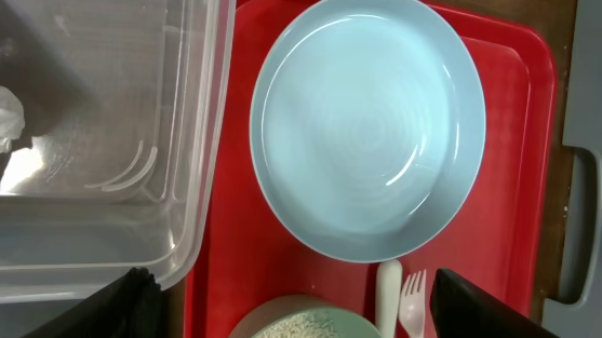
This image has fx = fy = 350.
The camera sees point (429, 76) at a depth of 0.267 m.
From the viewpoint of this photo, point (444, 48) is 0.258 m away.
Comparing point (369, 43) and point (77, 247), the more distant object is point (369, 43).
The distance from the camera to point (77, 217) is 0.198 m.
